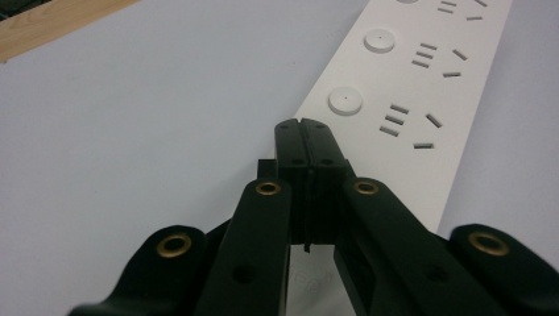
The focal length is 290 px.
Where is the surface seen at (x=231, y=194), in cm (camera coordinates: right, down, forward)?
(-2.4, 1.8, 14.4)

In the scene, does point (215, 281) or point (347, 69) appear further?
point (347, 69)

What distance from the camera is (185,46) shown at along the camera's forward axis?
0.20m

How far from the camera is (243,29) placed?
204mm

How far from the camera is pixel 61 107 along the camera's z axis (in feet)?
0.60

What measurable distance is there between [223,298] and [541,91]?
0.656ft

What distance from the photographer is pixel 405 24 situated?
0.15 meters

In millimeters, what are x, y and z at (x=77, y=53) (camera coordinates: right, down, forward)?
(-149, -77, 208)

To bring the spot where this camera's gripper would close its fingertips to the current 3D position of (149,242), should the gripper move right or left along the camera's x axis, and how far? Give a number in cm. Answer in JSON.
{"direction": "left", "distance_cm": 3.3}

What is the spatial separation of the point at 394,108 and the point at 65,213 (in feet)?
0.56

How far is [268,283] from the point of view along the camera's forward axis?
50mm

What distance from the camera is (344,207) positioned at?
0.08 metres

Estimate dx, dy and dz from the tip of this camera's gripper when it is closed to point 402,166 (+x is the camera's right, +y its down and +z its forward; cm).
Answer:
(4.3, 0.8, 0.2)

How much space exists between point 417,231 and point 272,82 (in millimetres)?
136

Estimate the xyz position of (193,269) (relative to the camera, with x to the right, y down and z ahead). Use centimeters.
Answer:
(-1.7, 2.2, 5.5)

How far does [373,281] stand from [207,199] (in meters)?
0.10

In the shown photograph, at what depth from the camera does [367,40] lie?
14.1cm

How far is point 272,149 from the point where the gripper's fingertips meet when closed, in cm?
4.7

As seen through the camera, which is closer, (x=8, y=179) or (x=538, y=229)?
(x=538, y=229)

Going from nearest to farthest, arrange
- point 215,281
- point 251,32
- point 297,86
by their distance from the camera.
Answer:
point 215,281
point 297,86
point 251,32

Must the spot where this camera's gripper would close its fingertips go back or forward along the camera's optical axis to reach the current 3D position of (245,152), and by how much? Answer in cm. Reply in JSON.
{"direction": "forward", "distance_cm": 4.7}

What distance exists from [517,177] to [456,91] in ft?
0.18

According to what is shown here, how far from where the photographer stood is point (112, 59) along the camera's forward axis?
0.659ft

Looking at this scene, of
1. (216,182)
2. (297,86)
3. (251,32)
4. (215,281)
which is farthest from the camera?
(251,32)

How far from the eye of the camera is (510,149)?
14.3 centimetres

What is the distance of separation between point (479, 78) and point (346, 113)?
0.06 metres

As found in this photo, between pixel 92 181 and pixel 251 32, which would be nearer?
pixel 92 181
